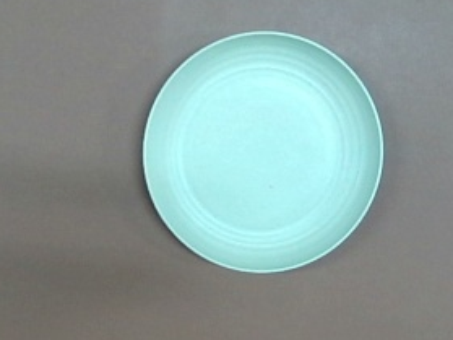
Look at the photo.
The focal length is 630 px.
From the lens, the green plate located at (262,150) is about 60 cm away.
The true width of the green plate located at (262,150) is 23 cm.
